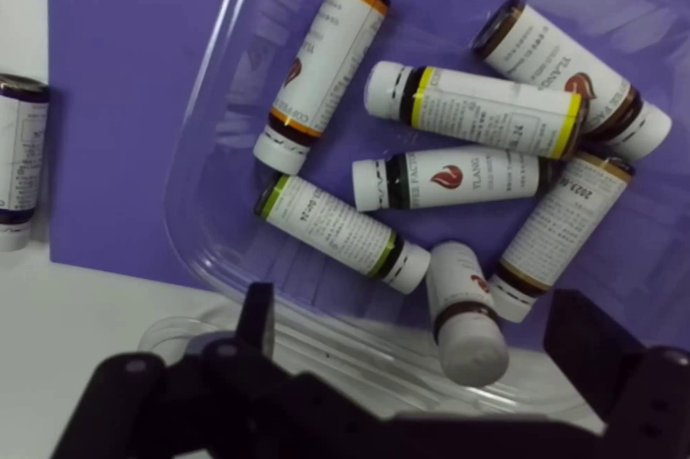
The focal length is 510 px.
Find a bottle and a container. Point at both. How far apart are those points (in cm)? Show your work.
Bottle: at (351, 14), depth ≈ 18.8 cm
Container: at (679, 39), depth ≈ 20.8 cm
Gap in the image plane ≈ 13.5 cm
Depth gap = 20.8 - 18.8 = 2.0 cm
Distance = sqrt(gap in the image plane^2 + depth gap^2) = sqrt(13.5^2 + 2.0^2) = 13.6 cm
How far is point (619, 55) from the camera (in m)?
0.211
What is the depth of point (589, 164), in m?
0.203
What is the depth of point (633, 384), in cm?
9.7
